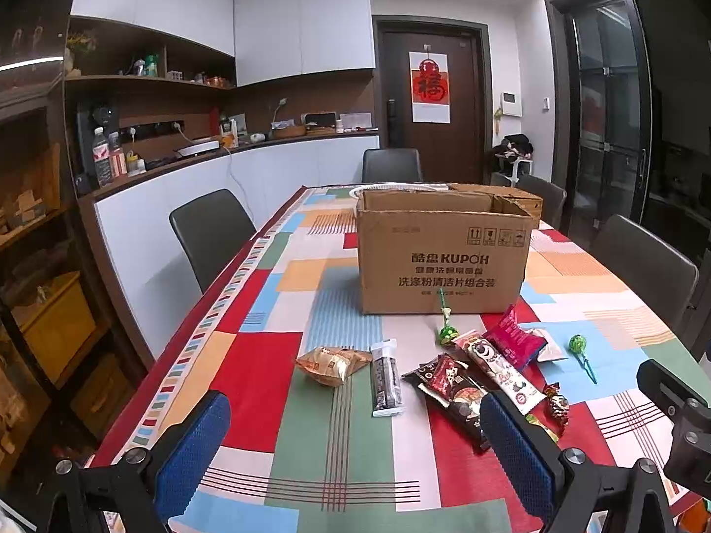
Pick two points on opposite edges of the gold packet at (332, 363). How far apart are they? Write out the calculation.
Actual span ≈ 4.0 cm
Opposite edges: (331, 386), (334, 348)
Apparent span = √((334 − 331)² + (386 − 348)²) = 38 px
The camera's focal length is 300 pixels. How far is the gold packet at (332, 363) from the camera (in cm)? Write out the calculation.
Distance = focal length × actual span / apparent span = 300 × 4.0 / 38 = 31.6 cm
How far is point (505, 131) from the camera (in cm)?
201.9
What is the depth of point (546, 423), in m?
0.247
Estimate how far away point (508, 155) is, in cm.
190.4
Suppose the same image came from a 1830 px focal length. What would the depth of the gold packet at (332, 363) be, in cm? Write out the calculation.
Distance = focal length × actual span / apparent span = 1830 × 4.0 / 38 = 192.6 cm
